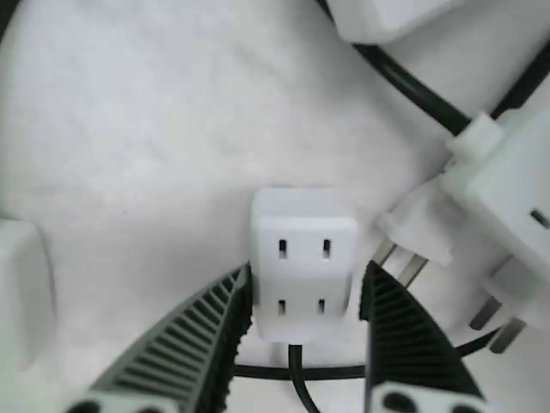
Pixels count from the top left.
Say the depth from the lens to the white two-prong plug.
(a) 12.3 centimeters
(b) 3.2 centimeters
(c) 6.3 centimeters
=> a
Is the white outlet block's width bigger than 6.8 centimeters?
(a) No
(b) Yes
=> a
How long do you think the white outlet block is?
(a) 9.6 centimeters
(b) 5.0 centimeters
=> b
